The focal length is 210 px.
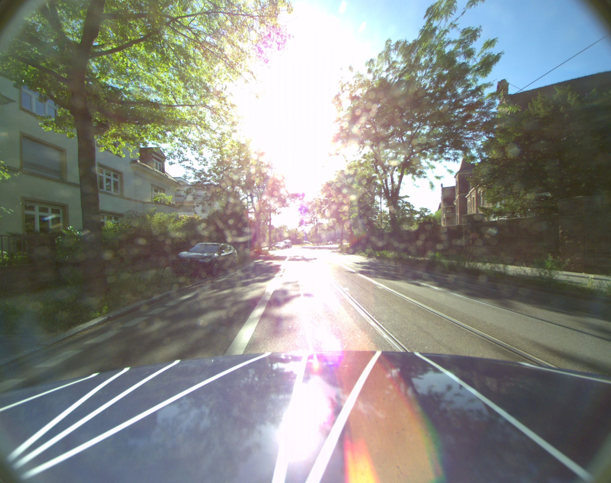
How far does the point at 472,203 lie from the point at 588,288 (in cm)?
5029

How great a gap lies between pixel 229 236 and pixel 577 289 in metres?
27.5

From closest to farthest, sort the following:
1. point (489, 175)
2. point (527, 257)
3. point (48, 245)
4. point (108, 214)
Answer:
point (48, 245), point (527, 257), point (489, 175), point (108, 214)

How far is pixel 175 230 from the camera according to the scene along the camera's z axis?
59.8 feet

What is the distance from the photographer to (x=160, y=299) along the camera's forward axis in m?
6.41

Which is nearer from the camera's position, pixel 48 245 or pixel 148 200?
pixel 48 245

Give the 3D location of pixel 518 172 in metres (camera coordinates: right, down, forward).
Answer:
(14.09, -4.77, 14.29)

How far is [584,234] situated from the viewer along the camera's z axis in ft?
25.2

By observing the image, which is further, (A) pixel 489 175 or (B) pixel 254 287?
(A) pixel 489 175

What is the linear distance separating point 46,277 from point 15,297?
0.87 m

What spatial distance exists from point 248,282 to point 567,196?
688 inches

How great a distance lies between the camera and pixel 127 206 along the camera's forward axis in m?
16.9

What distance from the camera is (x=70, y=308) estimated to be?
4869 millimetres

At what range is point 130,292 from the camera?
6222 mm

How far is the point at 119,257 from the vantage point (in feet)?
32.2

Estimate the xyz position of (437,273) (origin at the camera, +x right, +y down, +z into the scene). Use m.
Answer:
(6.26, 1.41, 10.26)

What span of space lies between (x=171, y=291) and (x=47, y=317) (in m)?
3.02

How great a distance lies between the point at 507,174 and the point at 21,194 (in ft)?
85.9

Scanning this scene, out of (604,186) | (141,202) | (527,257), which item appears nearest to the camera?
(527,257)

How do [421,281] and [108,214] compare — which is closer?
[421,281]

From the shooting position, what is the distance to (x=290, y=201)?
40.7 meters

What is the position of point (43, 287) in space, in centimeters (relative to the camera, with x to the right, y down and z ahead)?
(-853, 141, 695)

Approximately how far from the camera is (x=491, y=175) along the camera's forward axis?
14.1 metres
